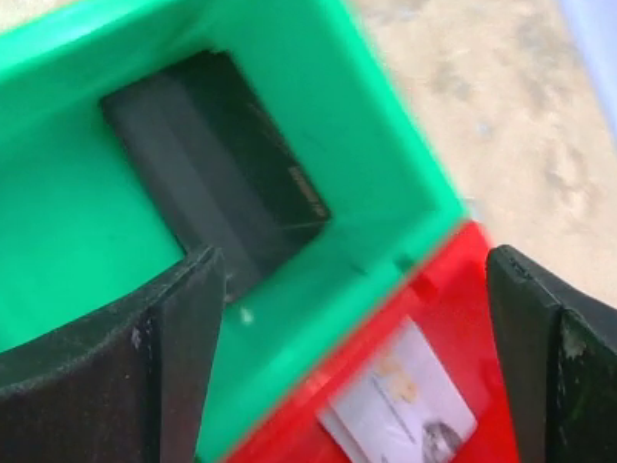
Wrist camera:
**I'd like the distance from the camera to the spot at (385,168). Answer in millimeters. Leave out the unit.**
216

**camera to the spot at (350,145) distance pls
Answer in millimeters. Leave out the unit.**
225

**The spot at (580,319) and the spot at (600,109): which is further from the camera?**
spot at (600,109)

**what depth is the spot at (254,437) at
Answer in millimeters. Leave out the unit.**
172

**Under 89 mm from the camera, the spot at (377,126)? Reply YES or NO.**
NO.

**Range to the spot at (571,6) in millimeters? Leave out the unit.**
372

